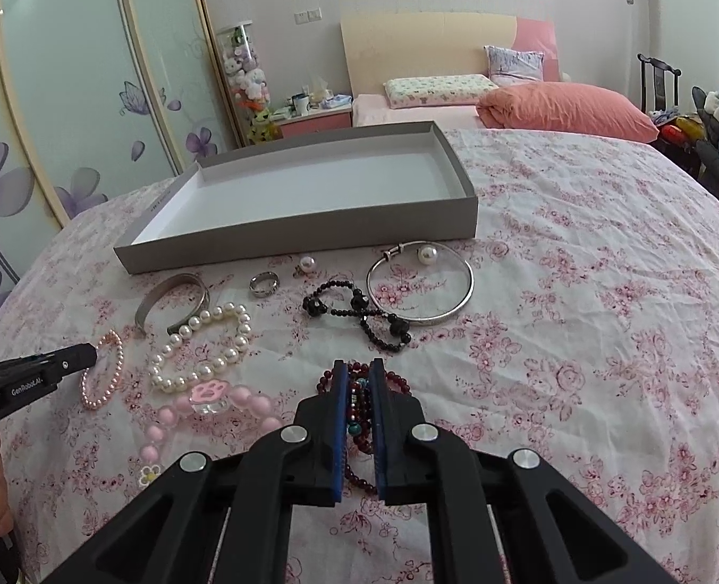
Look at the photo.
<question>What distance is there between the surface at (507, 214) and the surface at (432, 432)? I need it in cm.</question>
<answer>About 22.6 centimetres.</answer>
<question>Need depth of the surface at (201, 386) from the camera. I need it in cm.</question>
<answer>That's 16.1 centimetres.</answer>
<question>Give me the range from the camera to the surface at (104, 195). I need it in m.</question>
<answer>0.953 metres.</answer>
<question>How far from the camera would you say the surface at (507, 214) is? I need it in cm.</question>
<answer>Somewhere near 24.7 centimetres.</answer>
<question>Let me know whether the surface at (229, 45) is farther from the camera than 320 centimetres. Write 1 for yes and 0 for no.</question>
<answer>0</answer>
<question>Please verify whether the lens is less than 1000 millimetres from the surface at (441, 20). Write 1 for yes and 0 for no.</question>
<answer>0</answer>
